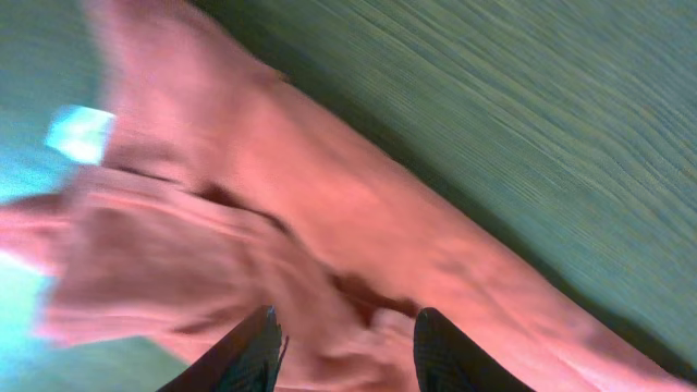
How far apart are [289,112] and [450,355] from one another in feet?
0.392

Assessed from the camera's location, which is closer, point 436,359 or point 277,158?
point 436,359

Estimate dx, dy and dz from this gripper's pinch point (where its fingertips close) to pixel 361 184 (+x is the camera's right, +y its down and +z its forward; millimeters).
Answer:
(7, -40, 67)

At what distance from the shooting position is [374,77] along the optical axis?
0.184m

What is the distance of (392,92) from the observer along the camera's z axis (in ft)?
0.604

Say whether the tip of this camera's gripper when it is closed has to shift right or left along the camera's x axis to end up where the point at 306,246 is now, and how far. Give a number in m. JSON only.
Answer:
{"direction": "left", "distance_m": 0.020}

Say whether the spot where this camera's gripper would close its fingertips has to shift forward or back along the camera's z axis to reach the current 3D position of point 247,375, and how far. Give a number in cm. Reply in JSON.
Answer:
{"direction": "back", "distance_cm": 2.7}

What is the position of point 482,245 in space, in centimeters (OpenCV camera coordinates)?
(6.6, 2.4, 17.0)

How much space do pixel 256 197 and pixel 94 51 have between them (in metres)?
0.123

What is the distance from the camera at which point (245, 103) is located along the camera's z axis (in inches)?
5.97

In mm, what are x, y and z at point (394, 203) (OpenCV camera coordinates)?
(23, 4, 166)

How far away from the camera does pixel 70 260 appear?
16.7cm

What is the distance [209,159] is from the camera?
0.542 feet

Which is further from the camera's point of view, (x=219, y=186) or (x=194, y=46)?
(x=219, y=186)

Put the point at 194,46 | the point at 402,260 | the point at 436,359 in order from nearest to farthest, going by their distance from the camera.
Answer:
the point at 436,359 → the point at 194,46 → the point at 402,260

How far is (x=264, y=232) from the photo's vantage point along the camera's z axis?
0.589 feet

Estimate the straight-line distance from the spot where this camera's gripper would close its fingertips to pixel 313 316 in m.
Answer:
0.091

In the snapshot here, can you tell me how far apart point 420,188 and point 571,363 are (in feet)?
0.395

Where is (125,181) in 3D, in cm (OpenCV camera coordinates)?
(-10.8, -0.7, 17.2)

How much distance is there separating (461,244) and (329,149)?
77 mm

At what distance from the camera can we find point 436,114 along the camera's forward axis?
184 mm

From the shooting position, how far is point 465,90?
0.597 feet

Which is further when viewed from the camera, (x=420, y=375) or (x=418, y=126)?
(x=418, y=126)

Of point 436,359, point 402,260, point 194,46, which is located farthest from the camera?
point 402,260

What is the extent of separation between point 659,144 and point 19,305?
0.372 meters

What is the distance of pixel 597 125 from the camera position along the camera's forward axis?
180mm

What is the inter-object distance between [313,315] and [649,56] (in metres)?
0.213
